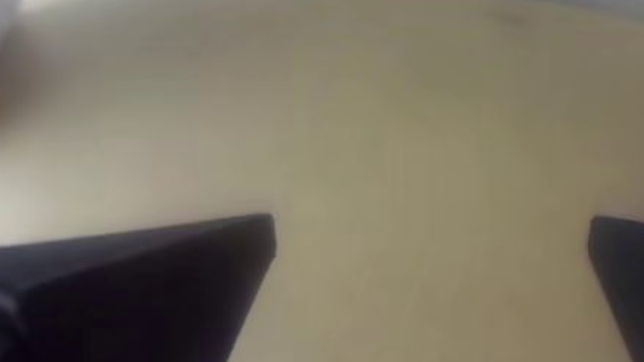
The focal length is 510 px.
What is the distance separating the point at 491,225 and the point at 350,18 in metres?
0.226

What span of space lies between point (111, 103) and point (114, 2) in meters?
0.156

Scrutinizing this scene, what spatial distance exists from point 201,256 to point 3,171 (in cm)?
36.9

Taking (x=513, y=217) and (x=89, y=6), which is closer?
(x=513, y=217)

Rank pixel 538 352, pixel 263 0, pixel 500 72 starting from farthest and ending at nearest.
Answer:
pixel 263 0 > pixel 500 72 > pixel 538 352

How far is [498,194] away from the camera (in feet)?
1.009

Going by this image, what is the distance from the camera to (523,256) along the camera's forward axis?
28.1 centimetres

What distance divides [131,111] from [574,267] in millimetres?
338

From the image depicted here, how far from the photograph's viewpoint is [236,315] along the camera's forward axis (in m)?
0.100

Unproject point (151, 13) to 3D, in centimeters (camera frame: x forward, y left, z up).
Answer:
(45.8, 17.3, 15.4)

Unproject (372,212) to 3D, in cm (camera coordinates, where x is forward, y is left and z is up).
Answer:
(31.2, -3.0, -2.0)

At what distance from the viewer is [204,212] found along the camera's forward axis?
1.064 feet

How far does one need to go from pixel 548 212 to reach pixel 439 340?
109 mm

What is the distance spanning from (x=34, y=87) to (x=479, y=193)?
39.7 centimetres

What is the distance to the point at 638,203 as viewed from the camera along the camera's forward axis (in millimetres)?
287

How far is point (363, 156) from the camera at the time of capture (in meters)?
0.337

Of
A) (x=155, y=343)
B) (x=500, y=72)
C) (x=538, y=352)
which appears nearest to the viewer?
(x=155, y=343)

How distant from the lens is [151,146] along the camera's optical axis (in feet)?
1.184

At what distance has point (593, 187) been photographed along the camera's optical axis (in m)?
0.300

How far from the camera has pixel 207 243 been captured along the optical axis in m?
0.089

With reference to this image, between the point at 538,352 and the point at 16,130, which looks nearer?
the point at 538,352

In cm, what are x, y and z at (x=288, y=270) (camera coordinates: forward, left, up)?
(29.6, 2.1, -5.3)
